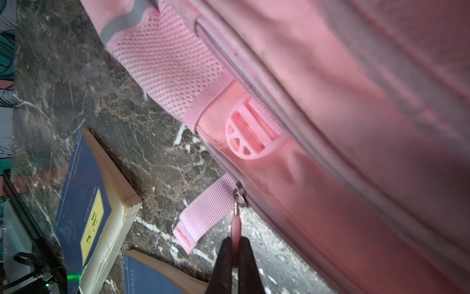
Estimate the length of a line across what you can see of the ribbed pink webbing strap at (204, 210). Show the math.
Real size ~ 2.5 cm
Opposite edges: (194, 200), (216, 223)
Apparent size = sqrt((216 - 194)**2 + (223 - 200)**2) = 32 px
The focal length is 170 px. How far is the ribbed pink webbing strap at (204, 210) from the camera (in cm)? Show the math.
Distance from the camera = focal length * real size / apparent size = 170 * 2.5 / 32 = 13.3 cm
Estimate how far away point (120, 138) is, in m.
0.190
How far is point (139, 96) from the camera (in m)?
0.171
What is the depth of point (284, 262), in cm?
11.8
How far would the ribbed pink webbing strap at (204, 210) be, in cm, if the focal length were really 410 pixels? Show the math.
Distance from the camera = focal length * real size / apparent size = 410 * 2.5 / 32 = 32.0 cm
